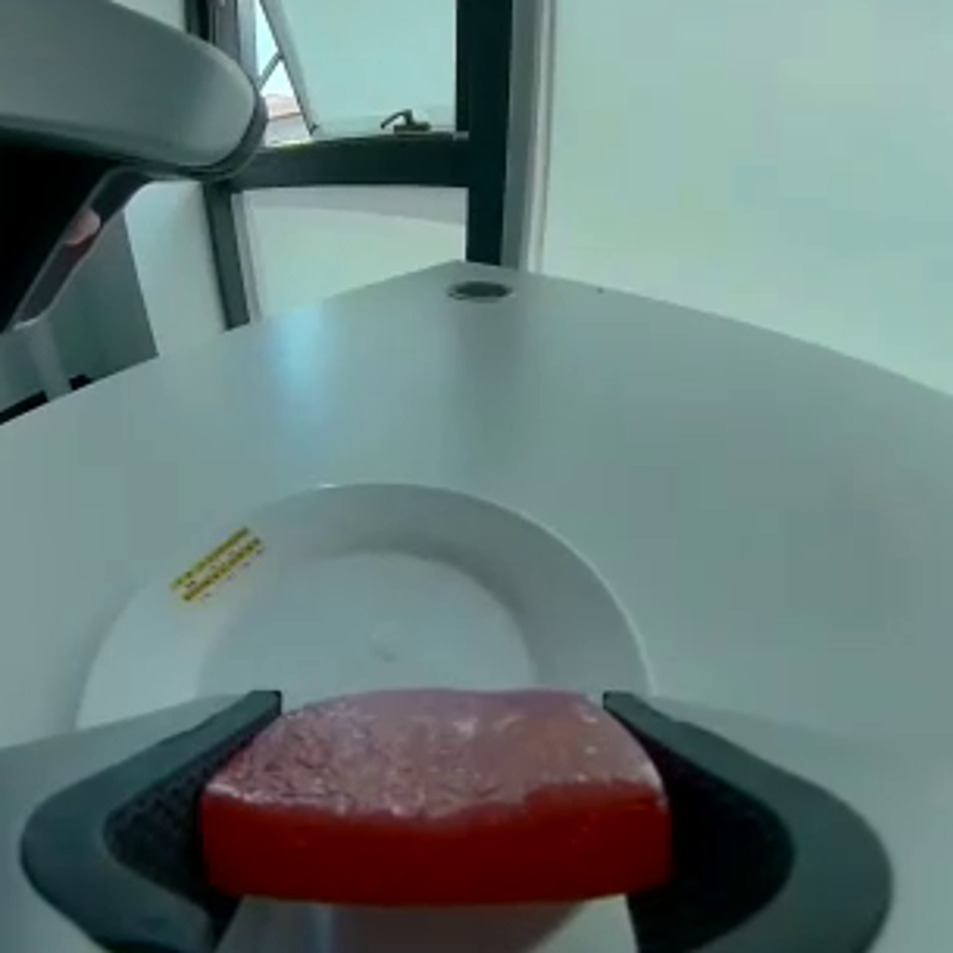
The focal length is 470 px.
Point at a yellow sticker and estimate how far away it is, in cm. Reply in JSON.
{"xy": [245, 545], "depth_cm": 16.0}
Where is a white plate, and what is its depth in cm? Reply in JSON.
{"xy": [376, 585], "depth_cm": 15.3}
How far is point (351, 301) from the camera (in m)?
0.420
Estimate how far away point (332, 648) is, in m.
0.133
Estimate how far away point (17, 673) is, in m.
0.115
